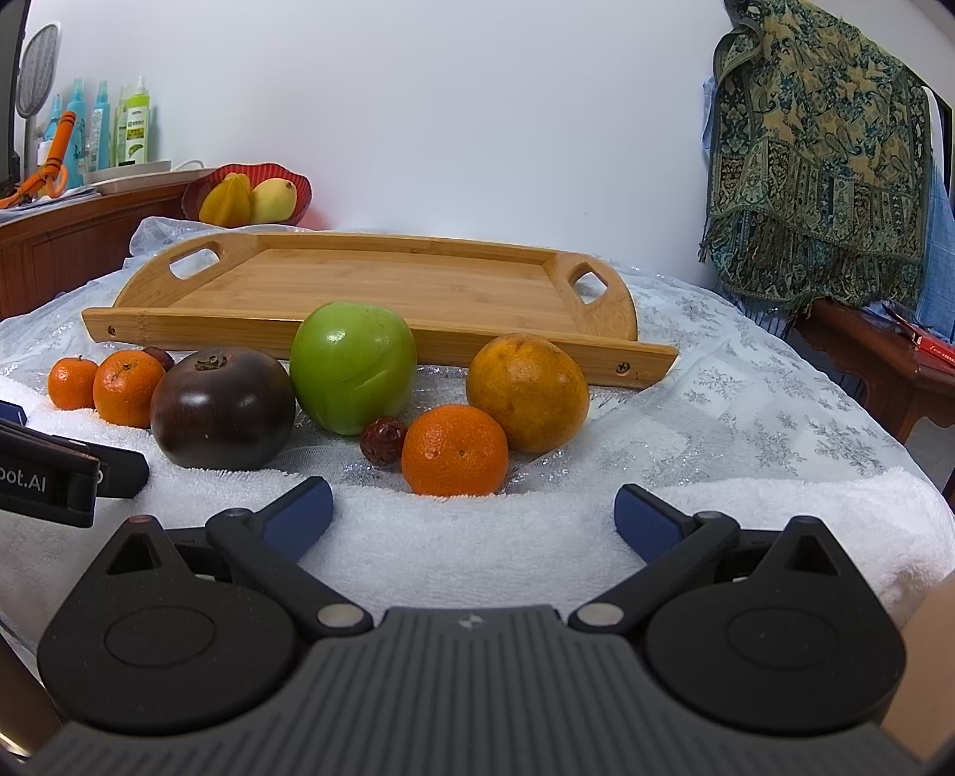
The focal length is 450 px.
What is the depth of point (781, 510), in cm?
13.5
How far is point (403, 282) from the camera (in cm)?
34.7
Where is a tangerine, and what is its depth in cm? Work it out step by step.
Pixel: (455, 448)
Opposite edges: (402, 450), (507, 450)
Apparent size = 507 − 402 = 105 px
Actual size ≈ 3.8 cm
Depth = focal length × actual size ÷ apparent size = 450 × 3.8 ÷ 105 = 16.3 cm
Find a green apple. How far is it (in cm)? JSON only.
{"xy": [353, 362], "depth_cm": 17.1}
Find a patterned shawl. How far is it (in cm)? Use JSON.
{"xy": [821, 160], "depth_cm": 54.3}
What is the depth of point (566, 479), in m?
0.176
